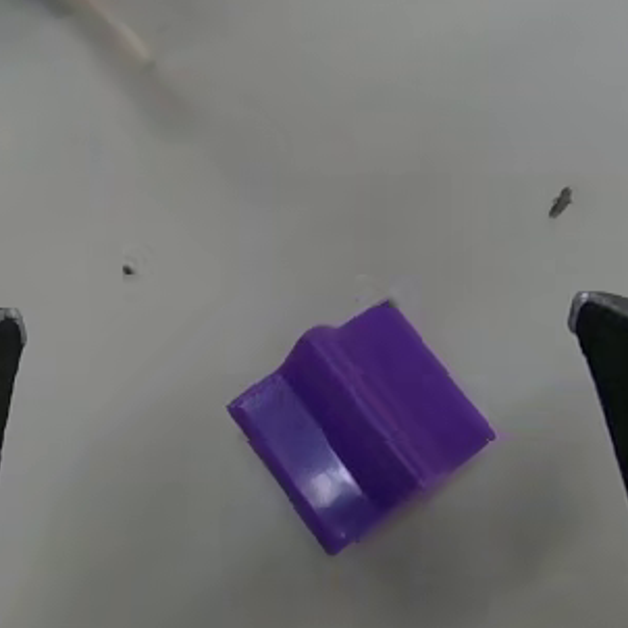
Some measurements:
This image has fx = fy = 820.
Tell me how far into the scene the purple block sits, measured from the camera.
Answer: 4.7 in.
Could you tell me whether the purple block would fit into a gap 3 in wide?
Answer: yes
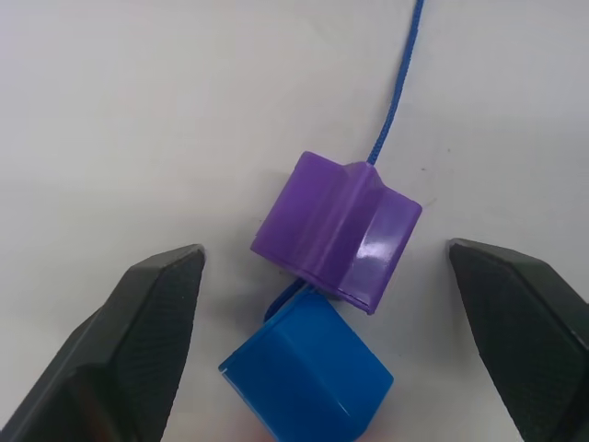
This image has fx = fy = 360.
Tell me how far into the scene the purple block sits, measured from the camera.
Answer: 3.1 in.
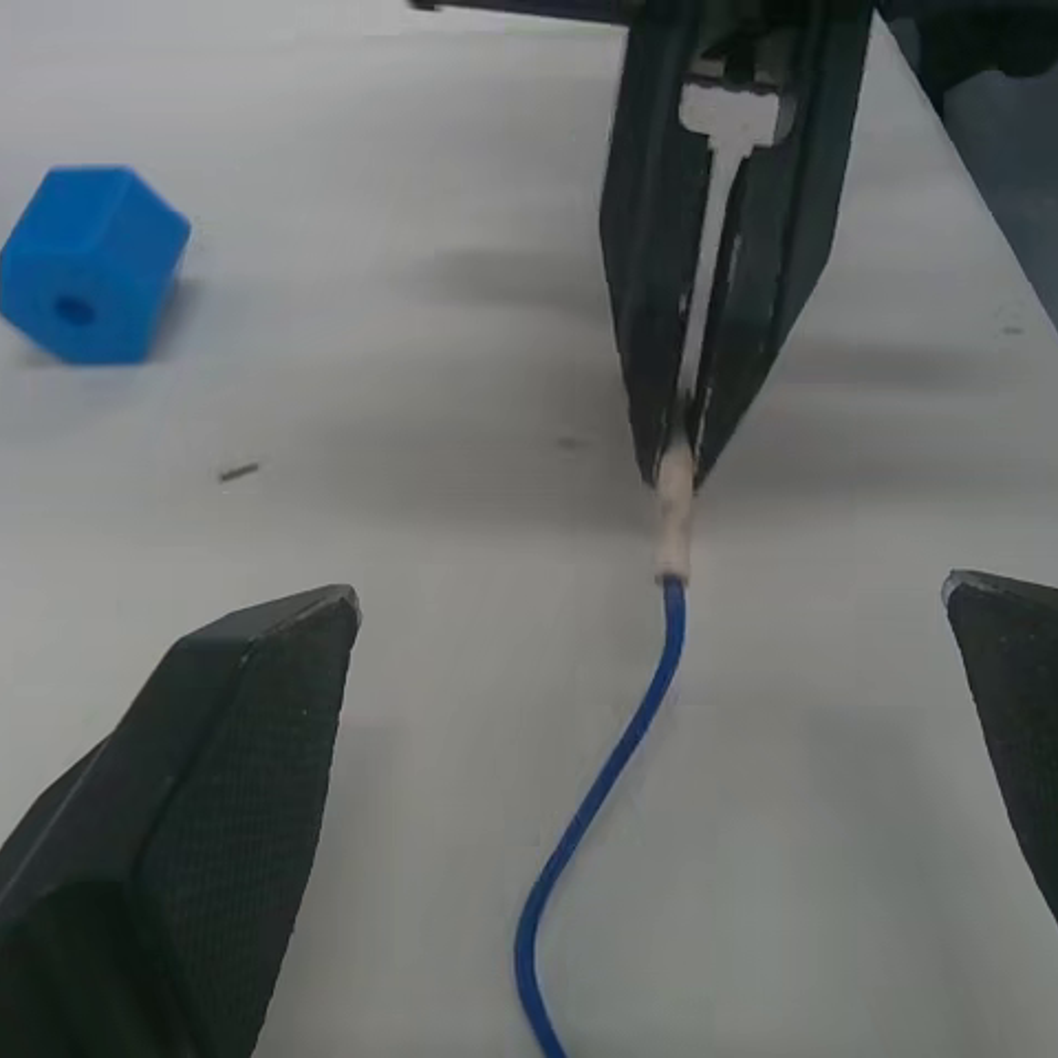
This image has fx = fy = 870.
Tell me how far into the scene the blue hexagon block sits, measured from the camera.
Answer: 6.6 in.
